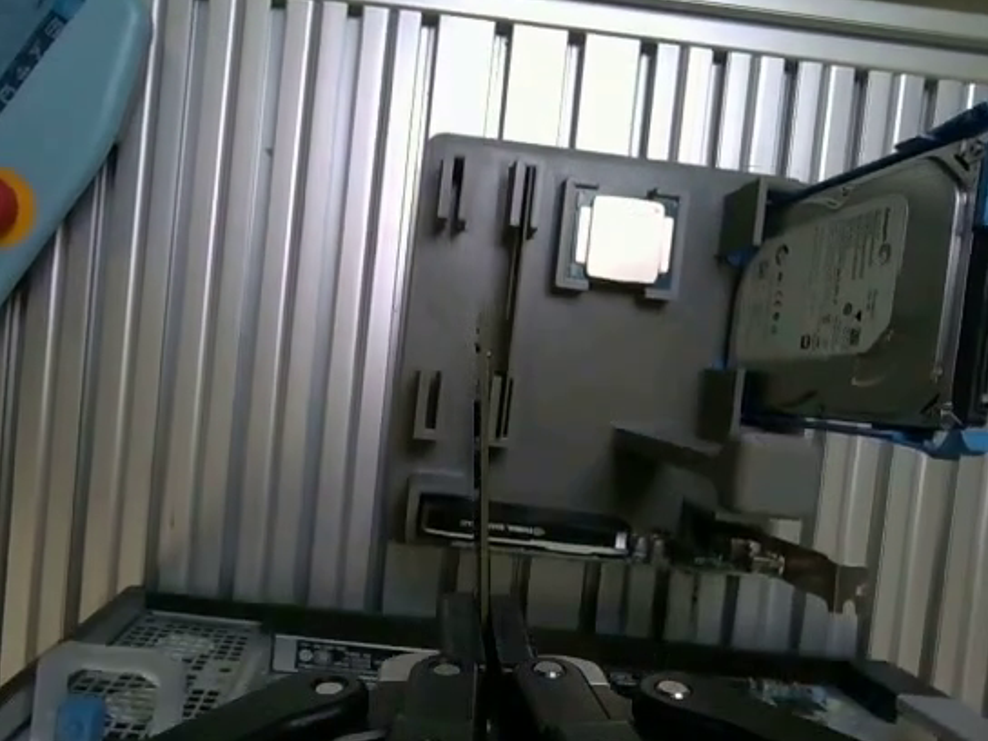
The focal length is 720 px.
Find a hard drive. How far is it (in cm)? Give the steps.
Location: (867, 295)
Opposite edges: (860, 424), (872, 166)
Size in pixels = √((872 - 860)² + (424 - 166)²) = 258 px
Real size ≈ 10.3 cm
Depth = focal length · real size / size in pixels = 720 · 10.3 / 258 = 28.7 cm
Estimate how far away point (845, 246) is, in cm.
28.9
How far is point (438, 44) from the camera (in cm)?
37.8
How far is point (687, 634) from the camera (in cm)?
39.7
